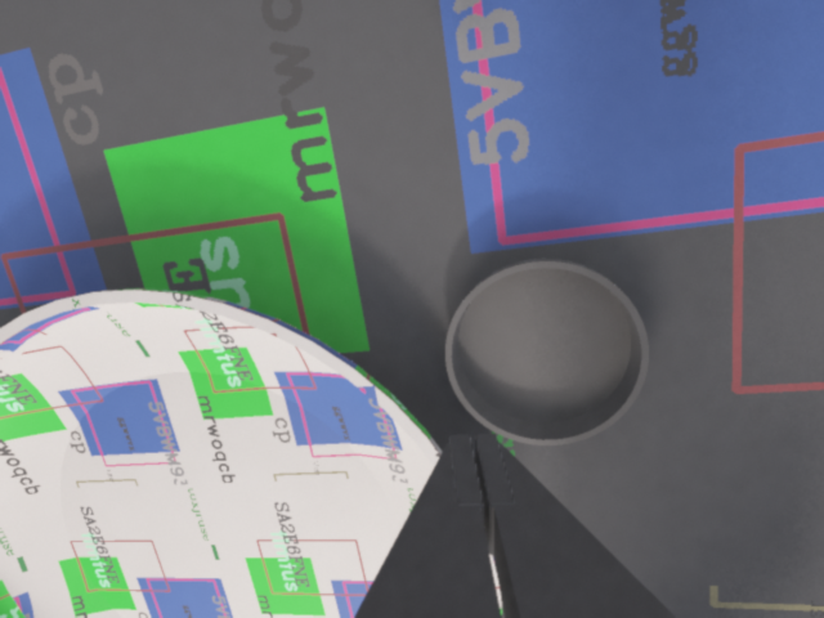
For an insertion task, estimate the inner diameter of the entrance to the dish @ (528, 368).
approx. 58 millimeters
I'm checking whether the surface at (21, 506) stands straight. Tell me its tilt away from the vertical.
approx. 69°
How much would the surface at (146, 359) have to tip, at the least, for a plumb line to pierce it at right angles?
approx. 17°
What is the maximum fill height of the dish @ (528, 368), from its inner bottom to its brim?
approx. 10 millimeters
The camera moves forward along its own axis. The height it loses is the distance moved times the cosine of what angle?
approx. 20°
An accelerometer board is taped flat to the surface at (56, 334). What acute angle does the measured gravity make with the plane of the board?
approx. 50°
